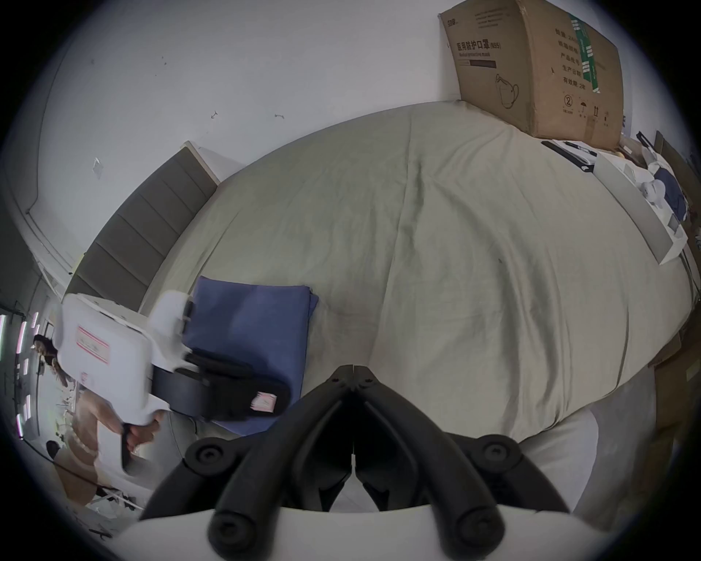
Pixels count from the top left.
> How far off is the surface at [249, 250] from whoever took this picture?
About 40.1 centimeters
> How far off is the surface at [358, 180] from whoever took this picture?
About 40.4 centimeters
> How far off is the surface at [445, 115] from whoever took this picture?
About 53.1 centimeters
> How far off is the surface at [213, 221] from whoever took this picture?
About 63.4 centimeters
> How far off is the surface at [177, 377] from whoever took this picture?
About 11.7 centimeters
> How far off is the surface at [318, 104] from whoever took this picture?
About 77.8 centimeters
